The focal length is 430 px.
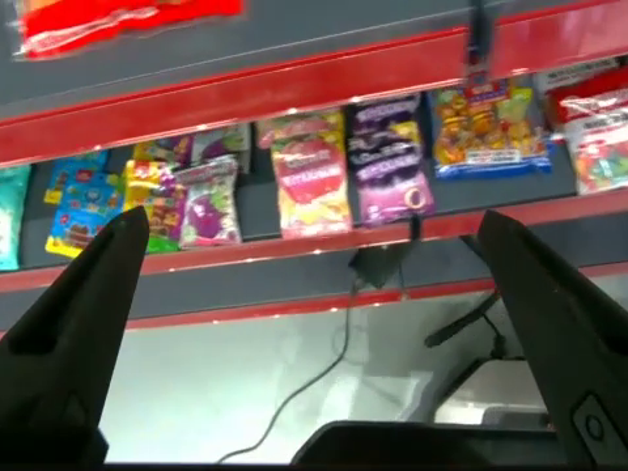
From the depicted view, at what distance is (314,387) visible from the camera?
112.4 cm

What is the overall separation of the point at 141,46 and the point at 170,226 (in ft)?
1.434

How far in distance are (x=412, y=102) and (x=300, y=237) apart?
285 mm

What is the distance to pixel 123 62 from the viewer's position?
0.313 m

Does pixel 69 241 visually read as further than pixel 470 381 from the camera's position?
No

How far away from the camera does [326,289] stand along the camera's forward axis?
41.70 inches

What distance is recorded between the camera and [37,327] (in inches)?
3.18

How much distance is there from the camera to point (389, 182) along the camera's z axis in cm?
68.2

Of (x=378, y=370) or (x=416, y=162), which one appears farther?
(x=378, y=370)

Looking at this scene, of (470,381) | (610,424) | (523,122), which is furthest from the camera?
(470,381)

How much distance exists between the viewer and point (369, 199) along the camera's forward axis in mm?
683

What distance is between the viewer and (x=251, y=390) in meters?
1.145

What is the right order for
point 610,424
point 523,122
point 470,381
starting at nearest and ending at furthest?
point 610,424
point 523,122
point 470,381

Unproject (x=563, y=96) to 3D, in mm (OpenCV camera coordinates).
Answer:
(368, -206, 662)

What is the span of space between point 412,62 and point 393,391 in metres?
0.963

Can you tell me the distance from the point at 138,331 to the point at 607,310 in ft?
4.263

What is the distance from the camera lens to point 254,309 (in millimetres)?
1095

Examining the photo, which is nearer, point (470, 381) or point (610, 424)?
point (610, 424)

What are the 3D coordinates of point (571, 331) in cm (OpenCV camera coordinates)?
(5.2, 2.0, 9.0)

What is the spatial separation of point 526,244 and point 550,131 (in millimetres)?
659

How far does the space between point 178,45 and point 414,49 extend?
0.551 feet

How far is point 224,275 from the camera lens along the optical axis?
3.620 feet

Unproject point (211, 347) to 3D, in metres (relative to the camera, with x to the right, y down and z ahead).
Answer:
(-0.290, 0.317, 1.181)
